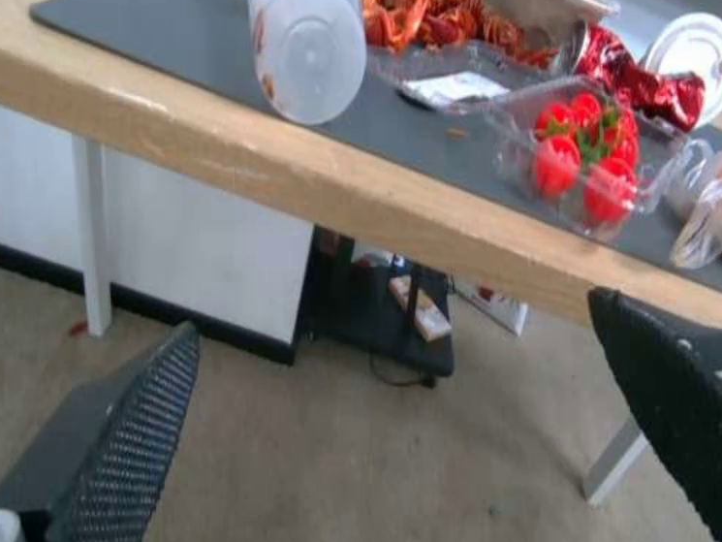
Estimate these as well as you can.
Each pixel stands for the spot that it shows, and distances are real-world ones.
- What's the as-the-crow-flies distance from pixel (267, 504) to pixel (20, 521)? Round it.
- 90 cm
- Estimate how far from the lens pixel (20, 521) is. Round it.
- 7 cm
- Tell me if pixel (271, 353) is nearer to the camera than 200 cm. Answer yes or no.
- Yes
